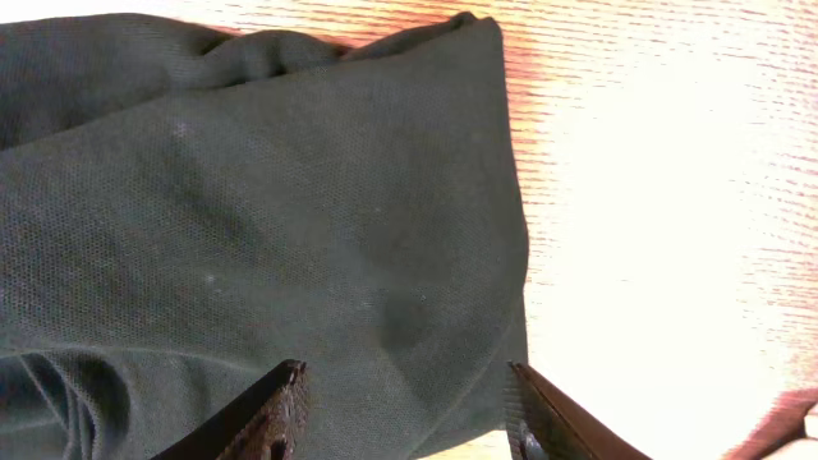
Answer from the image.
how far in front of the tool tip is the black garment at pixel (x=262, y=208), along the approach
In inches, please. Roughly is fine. 2 inches
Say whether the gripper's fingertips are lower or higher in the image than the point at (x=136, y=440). higher
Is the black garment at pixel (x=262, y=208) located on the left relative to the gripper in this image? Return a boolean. true
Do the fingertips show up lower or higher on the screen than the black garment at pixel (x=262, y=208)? lower
